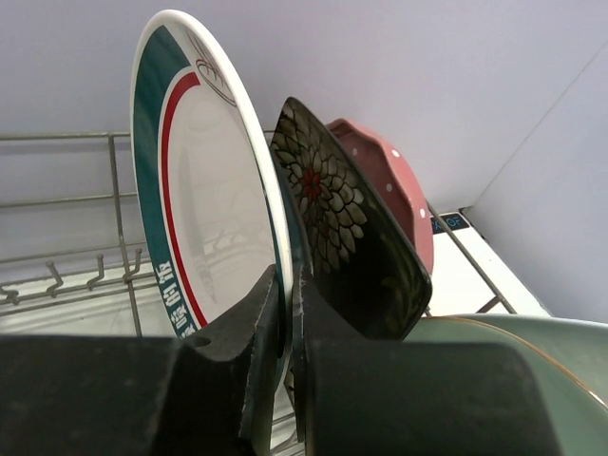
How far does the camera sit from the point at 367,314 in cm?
24.0

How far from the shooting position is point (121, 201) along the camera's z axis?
35.5 cm

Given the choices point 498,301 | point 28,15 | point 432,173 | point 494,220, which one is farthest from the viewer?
point 494,220

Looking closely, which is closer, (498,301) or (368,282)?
(368,282)

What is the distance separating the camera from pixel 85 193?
333 millimetres

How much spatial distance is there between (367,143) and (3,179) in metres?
0.29

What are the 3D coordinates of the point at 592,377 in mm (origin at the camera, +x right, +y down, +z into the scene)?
(161, 80, 205)

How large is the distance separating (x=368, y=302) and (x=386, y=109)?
0.837 ft

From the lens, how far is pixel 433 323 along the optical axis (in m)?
0.24

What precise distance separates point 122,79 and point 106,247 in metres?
0.17

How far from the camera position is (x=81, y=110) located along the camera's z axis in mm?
277

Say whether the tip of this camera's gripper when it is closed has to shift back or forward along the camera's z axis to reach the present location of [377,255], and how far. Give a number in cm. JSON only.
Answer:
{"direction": "forward", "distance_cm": 8.1}

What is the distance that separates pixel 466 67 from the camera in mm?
412

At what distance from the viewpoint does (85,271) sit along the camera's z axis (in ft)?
1.21

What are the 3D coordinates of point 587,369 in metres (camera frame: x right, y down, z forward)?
(0.158, 0.076, 0.206)

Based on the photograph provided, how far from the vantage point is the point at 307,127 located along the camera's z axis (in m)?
0.28

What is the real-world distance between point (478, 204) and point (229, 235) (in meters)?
0.58

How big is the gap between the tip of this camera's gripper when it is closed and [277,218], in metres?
0.03

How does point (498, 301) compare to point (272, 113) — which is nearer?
point (498, 301)

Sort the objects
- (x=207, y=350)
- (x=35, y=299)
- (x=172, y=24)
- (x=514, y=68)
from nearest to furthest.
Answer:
(x=207, y=350)
(x=172, y=24)
(x=35, y=299)
(x=514, y=68)

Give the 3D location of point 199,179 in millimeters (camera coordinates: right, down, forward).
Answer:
(-63, -33, 223)

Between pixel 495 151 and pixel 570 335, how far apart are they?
433 millimetres

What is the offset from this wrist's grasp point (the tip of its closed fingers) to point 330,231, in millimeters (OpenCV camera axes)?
(26, -18, 129)

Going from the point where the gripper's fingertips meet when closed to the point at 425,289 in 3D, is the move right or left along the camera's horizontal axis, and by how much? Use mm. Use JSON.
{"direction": "right", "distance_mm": 66}

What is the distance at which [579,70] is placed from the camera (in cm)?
50.1

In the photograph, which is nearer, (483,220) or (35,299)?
(35,299)

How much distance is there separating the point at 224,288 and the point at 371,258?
0.09 metres
